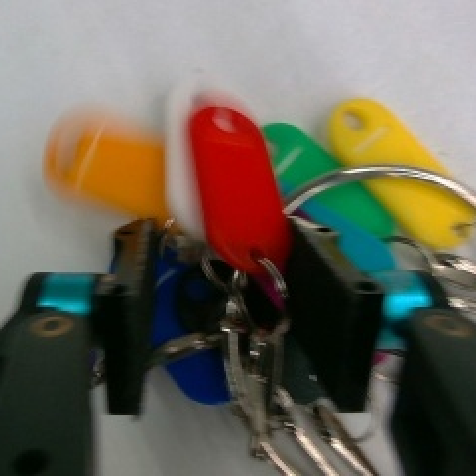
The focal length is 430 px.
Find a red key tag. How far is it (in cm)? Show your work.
Position in the image: (248, 231)
Edges: (222, 108), (256, 275)
Span in pixels = √((256 - 222)² + (275 - 108)²) = 170 px
Physical span ≈ 3.6 cm
Depth = focal length × physical span / span in pixels = 430 × 3.6 / 170 = 9.1 cm
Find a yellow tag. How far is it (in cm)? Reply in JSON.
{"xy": [369, 137], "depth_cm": 11.4}
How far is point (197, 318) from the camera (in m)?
0.09
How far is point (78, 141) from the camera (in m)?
0.12
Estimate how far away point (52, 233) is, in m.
0.12
